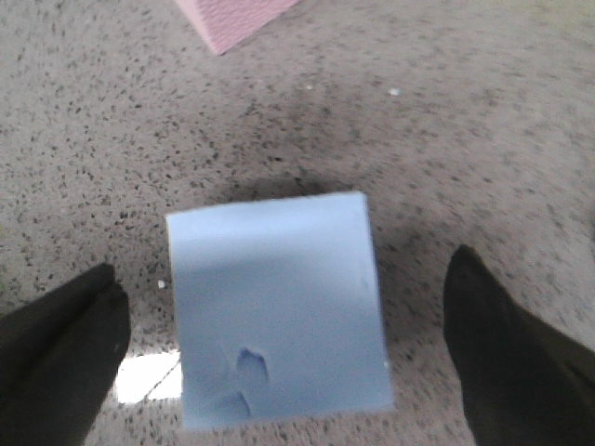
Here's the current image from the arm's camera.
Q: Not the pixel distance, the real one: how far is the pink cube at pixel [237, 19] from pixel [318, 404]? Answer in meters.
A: 0.148 meters
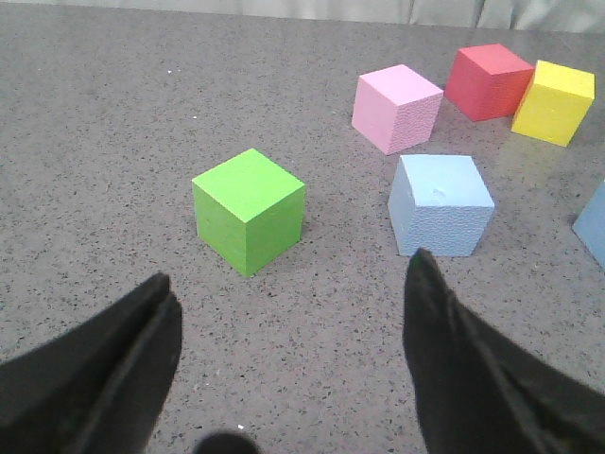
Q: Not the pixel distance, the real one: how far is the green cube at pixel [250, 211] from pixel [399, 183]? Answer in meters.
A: 0.137 meters
